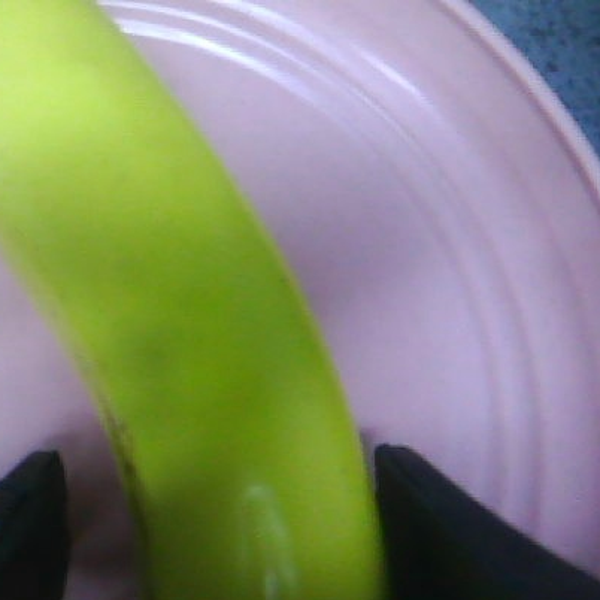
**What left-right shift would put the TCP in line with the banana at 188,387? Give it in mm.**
Left by 4 mm

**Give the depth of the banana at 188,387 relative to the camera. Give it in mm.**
92 mm

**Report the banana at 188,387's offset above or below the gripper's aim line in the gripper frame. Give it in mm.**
Up by 33 mm

